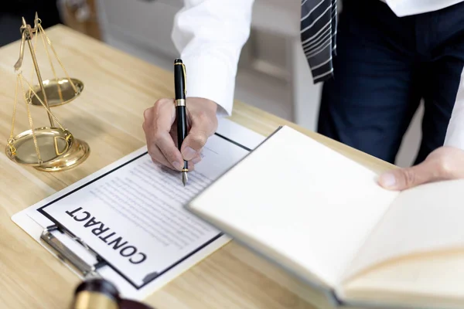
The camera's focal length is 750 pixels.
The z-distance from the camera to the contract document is 0.750 m.
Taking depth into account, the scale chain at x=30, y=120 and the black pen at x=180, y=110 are 0.163 m apart.
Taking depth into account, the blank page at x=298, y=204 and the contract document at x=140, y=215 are 0.176 m apart.
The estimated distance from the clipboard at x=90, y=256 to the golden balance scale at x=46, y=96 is 0.222 m.
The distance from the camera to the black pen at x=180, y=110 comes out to 0.793 m.
